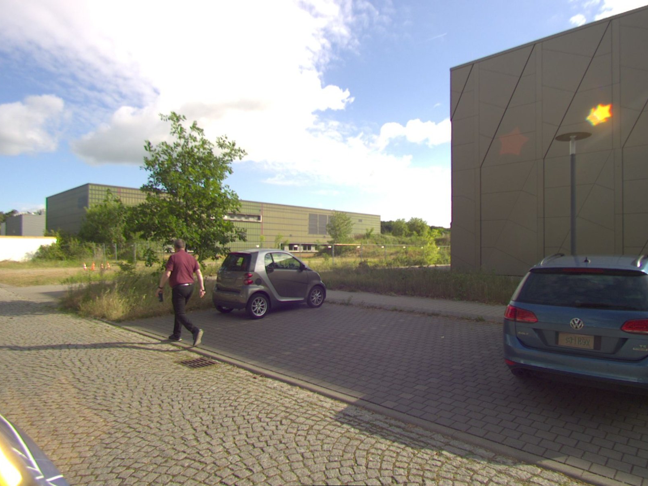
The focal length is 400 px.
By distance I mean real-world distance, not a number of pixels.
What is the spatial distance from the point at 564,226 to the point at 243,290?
13.5 meters

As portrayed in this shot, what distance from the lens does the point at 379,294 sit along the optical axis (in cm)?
1283

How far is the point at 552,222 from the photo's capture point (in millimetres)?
16262

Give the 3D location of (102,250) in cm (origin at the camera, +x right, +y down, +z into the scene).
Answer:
(-2337, 74, 4386)

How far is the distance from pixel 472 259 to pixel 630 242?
20.1 ft

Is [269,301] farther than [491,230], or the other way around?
[491,230]

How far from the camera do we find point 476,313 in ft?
29.3

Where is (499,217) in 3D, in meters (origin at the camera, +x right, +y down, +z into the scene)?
(7.88, -1.13, 17.81)

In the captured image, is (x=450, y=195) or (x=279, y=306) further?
(x=450, y=195)

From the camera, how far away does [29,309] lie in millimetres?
11347

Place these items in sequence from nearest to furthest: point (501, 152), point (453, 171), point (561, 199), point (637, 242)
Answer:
point (637, 242), point (561, 199), point (501, 152), point (453, 171)

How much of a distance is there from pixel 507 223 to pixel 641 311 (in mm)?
15087

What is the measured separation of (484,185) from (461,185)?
3.92 ft

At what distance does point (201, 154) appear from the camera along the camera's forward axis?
488 inches

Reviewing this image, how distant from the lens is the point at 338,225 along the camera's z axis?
69164 millimetres

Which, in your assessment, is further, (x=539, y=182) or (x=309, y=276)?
(x=539, y=182)

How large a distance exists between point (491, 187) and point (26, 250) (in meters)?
42.7

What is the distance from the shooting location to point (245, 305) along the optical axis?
8979mm

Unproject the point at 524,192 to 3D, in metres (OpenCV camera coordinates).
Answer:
(8.64, -2.10, 17.02)

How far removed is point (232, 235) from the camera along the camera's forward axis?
45.4 ft

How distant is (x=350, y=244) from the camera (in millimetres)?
67721

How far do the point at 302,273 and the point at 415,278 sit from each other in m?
4.51

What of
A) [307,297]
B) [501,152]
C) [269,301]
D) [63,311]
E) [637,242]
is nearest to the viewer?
[269,301]
